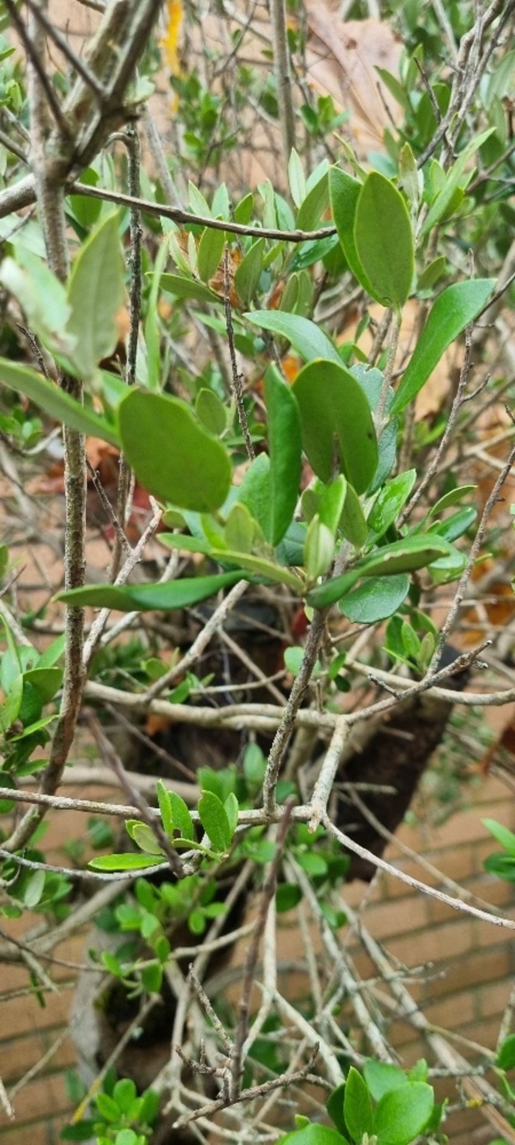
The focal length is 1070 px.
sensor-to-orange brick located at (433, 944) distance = 2.46 m.
